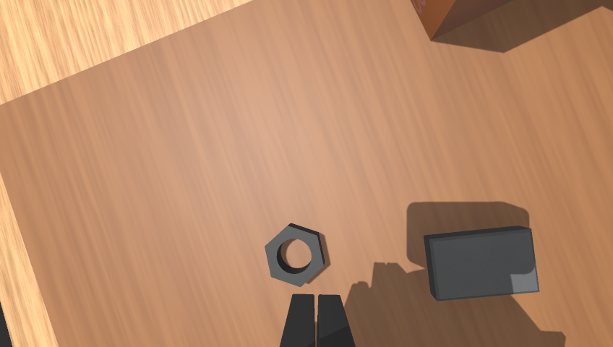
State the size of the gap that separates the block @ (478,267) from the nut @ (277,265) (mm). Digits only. 49
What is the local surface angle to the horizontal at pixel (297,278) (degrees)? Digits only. 0
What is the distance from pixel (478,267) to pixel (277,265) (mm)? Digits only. 91
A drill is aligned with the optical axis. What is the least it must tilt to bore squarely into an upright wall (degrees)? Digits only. 85
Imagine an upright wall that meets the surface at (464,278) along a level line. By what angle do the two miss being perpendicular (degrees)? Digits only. 0
